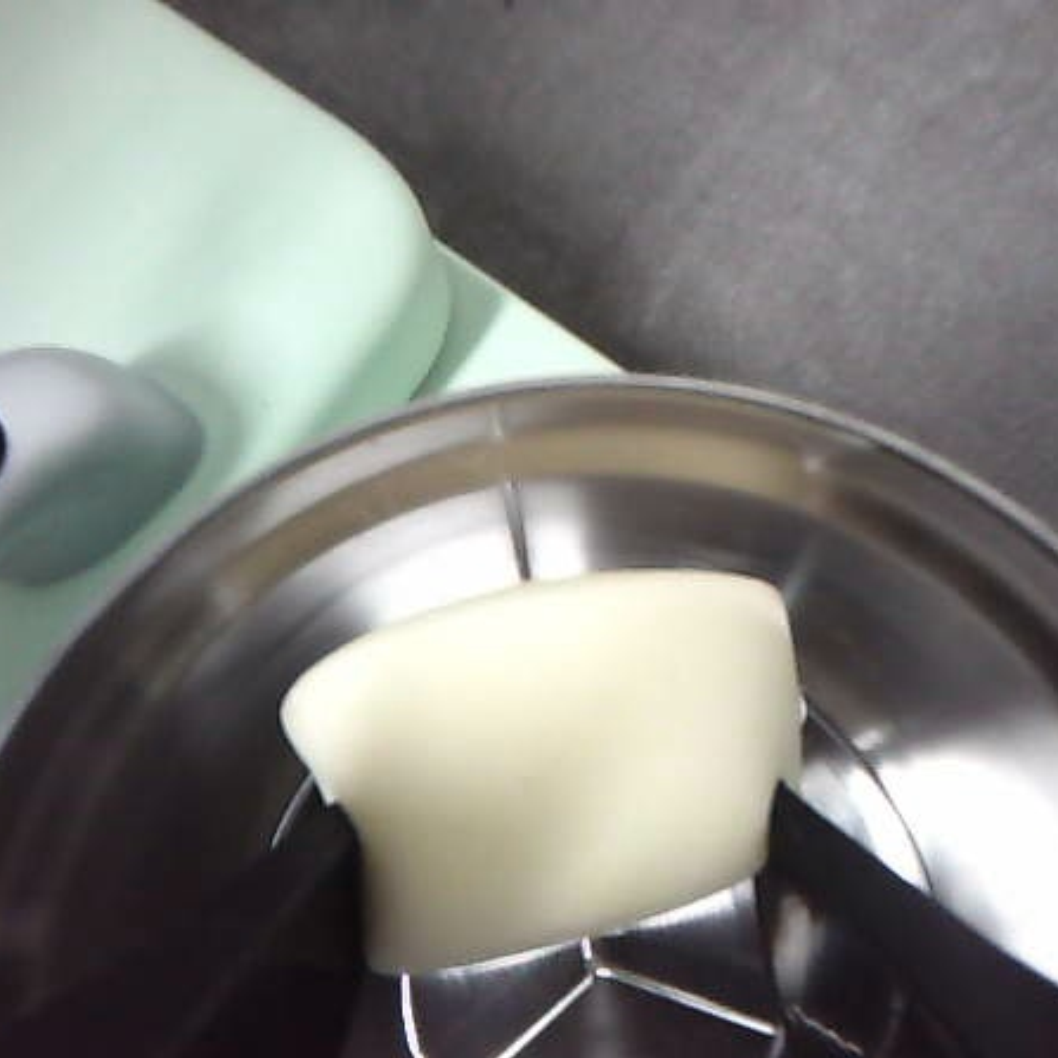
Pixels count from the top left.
Measured across, the smooth loaf-shaped bun comes to 0.051 meters.
The small steamer sits 0.124 meters from the camera.
